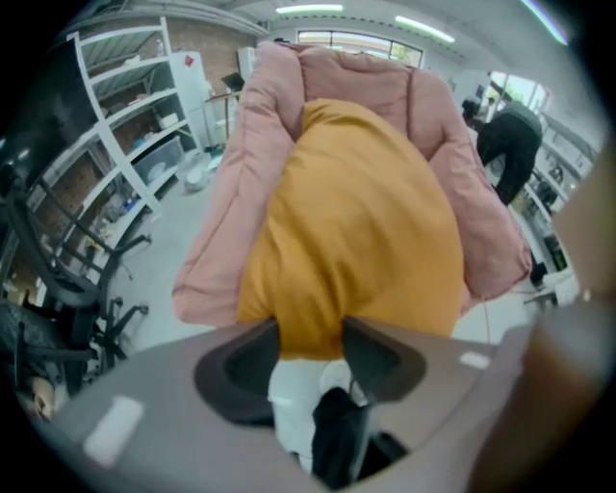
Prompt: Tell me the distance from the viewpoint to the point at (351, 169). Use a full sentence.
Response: The point at (351, 169) lies at roughly 0.131 metres from the camera.

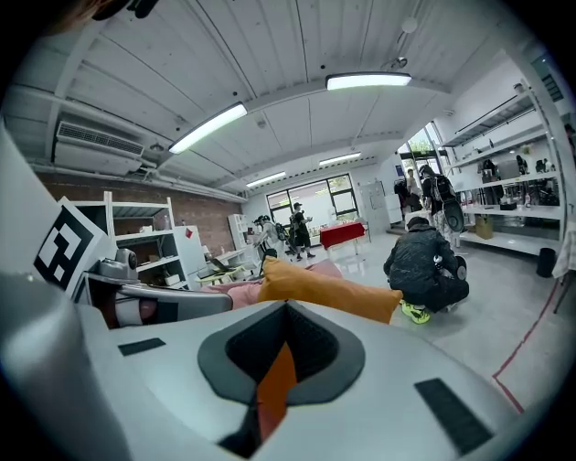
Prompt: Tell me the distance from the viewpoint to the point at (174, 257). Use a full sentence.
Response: The point at (174, 257) lies at roughly 1.737 metres from the camera.

